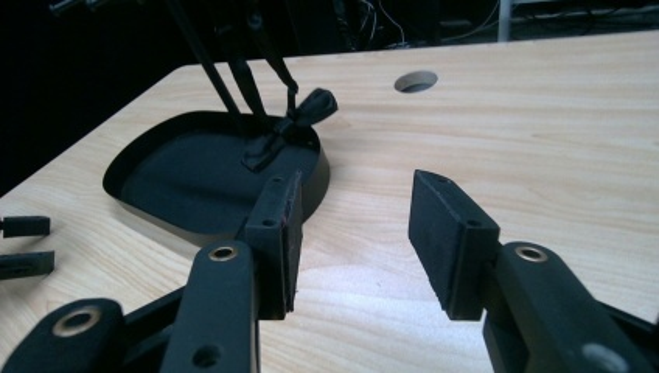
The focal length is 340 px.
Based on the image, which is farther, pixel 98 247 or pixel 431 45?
pixel 431 45

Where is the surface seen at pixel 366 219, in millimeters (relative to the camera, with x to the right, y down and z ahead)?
(29, 27, 267)

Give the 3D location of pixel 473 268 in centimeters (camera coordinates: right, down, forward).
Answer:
(3.2, 1.8, 7.5)

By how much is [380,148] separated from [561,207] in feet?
0.509

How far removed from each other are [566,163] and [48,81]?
84.4cm

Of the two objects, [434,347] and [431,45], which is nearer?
[434,347]

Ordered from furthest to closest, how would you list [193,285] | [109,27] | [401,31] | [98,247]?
[401,31]
[109,27]
[98,247]
[193,285]

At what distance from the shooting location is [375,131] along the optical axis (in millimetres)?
348

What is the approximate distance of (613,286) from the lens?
184 mm

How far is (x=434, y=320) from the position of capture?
19.8 cm

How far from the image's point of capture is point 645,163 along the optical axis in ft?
0.754

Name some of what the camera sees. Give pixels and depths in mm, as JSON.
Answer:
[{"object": "dark hanging strap", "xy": [291, 125], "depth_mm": 300}]

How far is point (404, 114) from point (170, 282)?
0.273 metres

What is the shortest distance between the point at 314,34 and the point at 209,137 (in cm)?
136.2

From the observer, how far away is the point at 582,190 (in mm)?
230

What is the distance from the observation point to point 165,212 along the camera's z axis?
353 millimetres

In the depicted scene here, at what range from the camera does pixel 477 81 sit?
1.168 feet

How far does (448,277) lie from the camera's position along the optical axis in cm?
7.8
